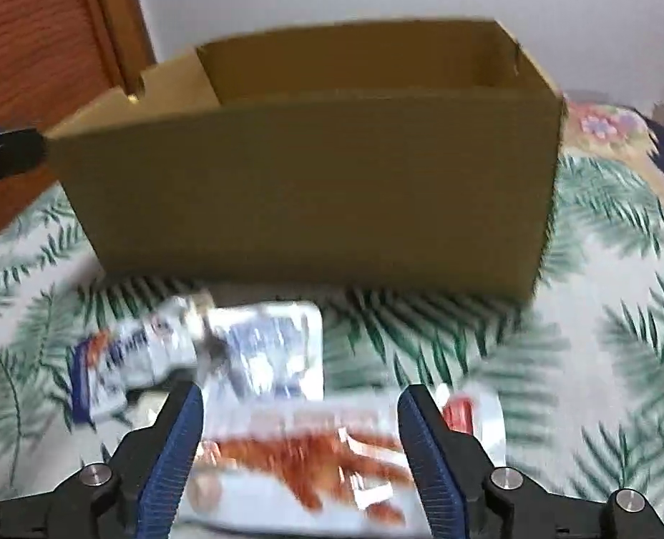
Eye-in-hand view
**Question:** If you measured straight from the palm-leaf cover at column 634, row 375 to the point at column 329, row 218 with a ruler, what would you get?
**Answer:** About 18.9 cm.

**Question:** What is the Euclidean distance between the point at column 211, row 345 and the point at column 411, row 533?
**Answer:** About 14.2 cm.

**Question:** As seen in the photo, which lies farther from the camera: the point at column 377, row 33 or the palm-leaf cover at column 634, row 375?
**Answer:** The point at column 377, row 33.

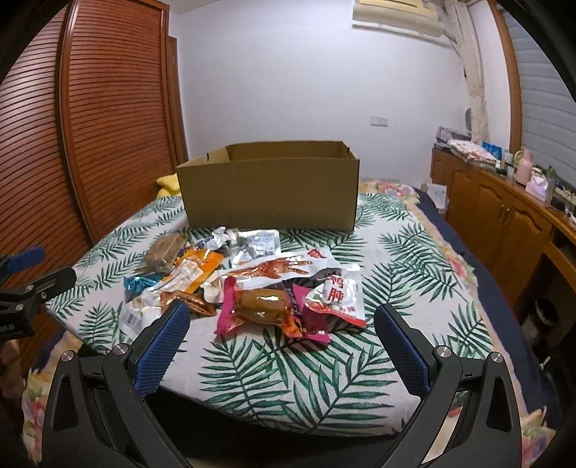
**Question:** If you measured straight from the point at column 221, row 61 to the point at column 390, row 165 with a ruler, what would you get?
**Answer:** About 195.6 cm.

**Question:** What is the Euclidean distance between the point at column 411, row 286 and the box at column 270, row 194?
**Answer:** About 24.8 cm.

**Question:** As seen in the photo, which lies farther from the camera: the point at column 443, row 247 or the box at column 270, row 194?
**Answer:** The point at column 443, row 247.

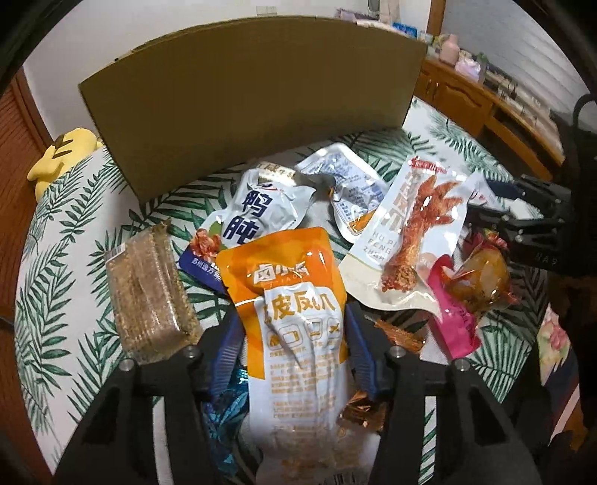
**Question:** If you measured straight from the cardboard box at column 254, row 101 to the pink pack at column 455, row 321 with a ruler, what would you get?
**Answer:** About 20.2 cm.

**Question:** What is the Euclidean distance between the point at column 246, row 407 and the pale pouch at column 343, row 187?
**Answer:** About 15.2 cm.

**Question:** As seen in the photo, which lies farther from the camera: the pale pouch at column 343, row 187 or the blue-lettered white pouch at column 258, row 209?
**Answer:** The pale pouch.

